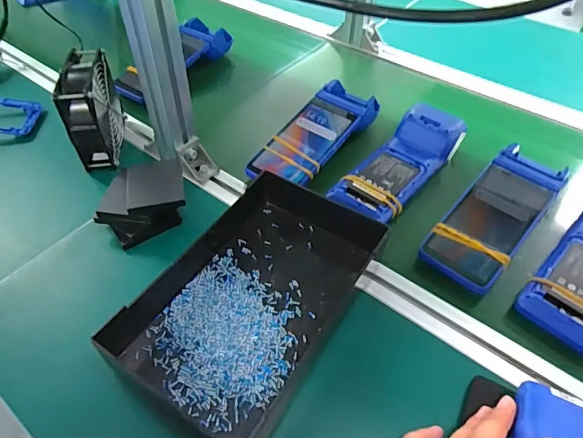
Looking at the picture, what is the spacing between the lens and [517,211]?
1.616ft

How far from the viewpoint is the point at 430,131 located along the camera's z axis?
0.582 metres

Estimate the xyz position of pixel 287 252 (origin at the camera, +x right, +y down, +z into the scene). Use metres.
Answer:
(-0.005, 0.037, 0.483)

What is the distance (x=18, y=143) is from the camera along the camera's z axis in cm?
63.0

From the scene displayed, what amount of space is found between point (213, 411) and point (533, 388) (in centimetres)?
25.9

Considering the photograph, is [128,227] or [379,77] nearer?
[128,227]

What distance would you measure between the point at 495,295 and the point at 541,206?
0.115 m

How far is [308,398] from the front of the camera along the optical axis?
38.7cm

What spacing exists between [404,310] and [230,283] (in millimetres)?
181

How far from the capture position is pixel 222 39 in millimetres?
766

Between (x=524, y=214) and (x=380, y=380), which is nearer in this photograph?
(x=380, y=380)

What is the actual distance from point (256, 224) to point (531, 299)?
297mm

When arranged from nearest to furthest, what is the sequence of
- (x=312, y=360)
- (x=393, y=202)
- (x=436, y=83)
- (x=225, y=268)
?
(x=312, y=360)
(x=225, y=268)
(x=393, y=202)
(x=436, y=83)

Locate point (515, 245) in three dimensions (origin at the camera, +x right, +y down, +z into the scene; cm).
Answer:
(24.2, 2.8, 47.6)

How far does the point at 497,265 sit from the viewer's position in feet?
1.513

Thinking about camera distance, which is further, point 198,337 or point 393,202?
point 393,202

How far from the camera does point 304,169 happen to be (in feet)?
1.829

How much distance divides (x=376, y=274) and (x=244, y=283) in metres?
0.142

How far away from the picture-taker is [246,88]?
0.854 m

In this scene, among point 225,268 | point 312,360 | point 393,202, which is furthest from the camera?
point 393,202

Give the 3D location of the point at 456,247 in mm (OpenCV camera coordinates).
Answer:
(181, 31, 481)

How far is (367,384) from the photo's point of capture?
1.323 ft

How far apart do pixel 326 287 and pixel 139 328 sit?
18.9 cm
